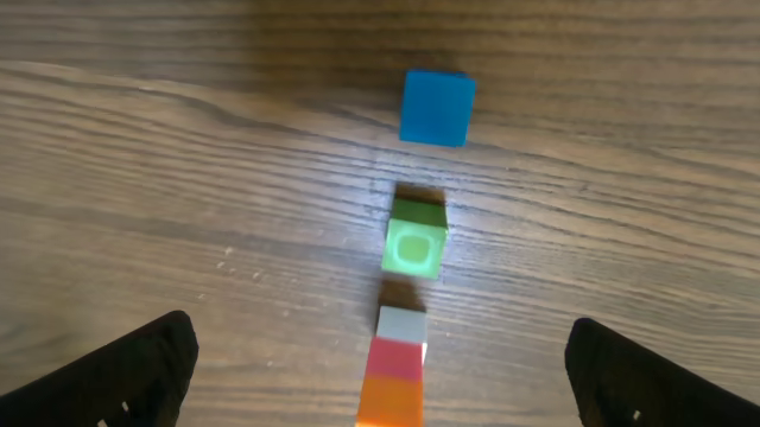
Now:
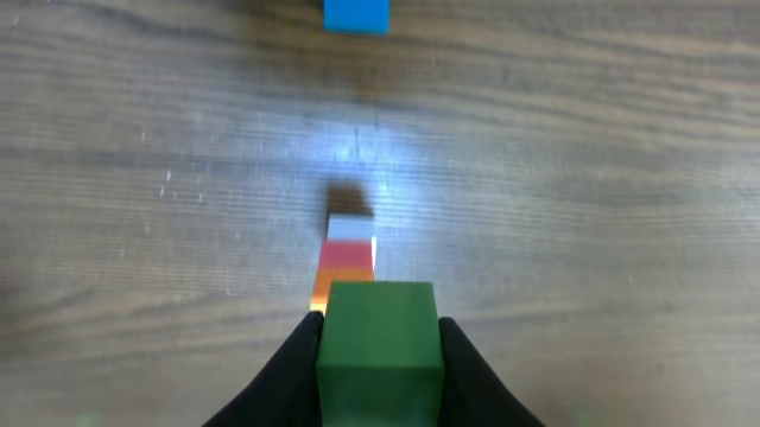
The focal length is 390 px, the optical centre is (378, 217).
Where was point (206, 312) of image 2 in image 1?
[246, 379]
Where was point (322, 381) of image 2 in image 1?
on the gripper
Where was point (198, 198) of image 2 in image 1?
[253, 274]
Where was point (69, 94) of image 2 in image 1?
[149, 170]
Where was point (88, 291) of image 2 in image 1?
hidden
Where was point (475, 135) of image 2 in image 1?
[543, 243]
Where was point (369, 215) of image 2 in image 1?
[422, 308]
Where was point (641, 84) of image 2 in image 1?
[740, 207]
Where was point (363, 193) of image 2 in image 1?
[418, 287]
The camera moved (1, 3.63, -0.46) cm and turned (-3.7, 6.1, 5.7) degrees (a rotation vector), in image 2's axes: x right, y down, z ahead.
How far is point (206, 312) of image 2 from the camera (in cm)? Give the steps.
Match in image 1: (246, 379)
Lens distortion: small
Without the rotation = (246, 379) rotated by (3.7, -6.1, -5.7) degrees = (218, 370)
Shift in y = 370 - 312 = 58 px
Pixels from centre = 370 - 217 = 153 px
Depth = (focal length * move down - pixels from centre * move ahead) / shift = (390 * 3.63 - 153 * (-0.46)) / 58 = (1415.7 - (-70.38)) / 58 = 1486.08 / 58 = 25.6 cm
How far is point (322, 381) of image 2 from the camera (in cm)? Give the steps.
Match in image 1: it moves with the camera, so can't triangulate
Estimated depth ≈ 8.2 cm
